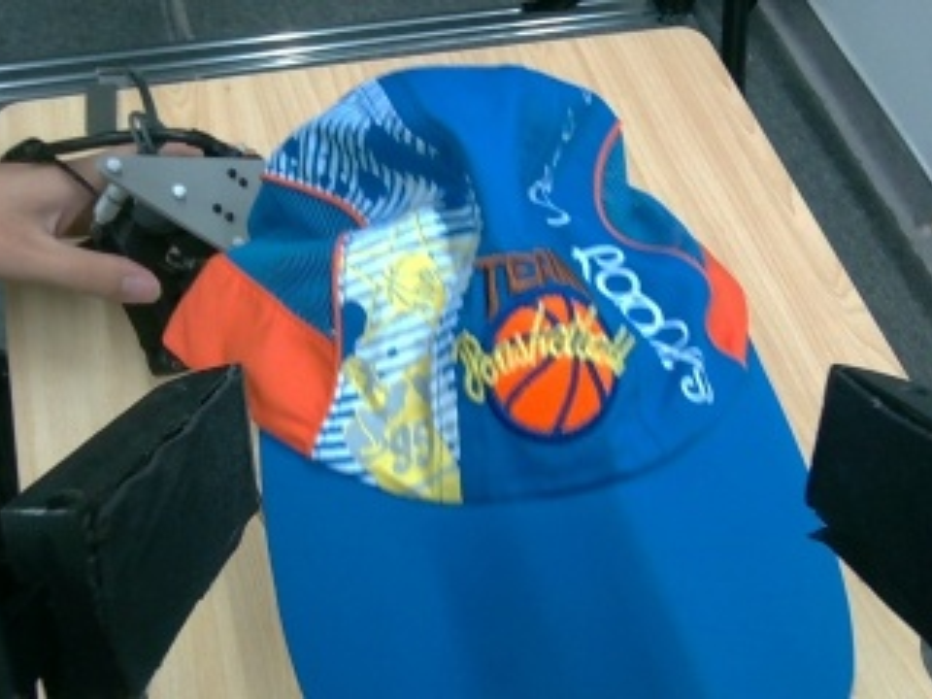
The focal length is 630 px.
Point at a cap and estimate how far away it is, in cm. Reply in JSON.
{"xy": [540, 519], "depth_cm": 14.6}
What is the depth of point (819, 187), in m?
1.398
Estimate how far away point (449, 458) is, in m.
0.147
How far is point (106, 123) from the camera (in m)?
0.452
